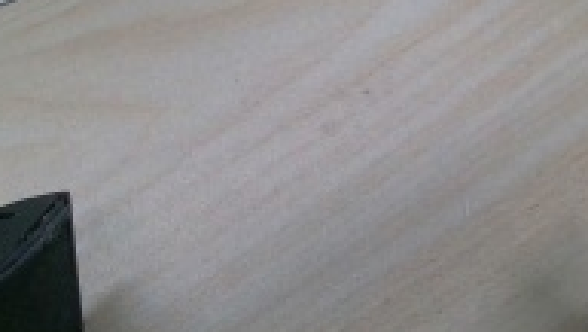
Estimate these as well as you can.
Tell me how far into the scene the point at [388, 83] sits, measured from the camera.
approx. 12.6 cm

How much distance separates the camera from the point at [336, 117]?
approx. 12.2 cm

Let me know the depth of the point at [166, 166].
approx. 11.6 cm

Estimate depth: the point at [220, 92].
approx. 12.4 cm

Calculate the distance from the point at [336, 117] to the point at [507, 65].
approx. 3.5 cm

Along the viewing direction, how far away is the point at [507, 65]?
approx. 12.8 cm

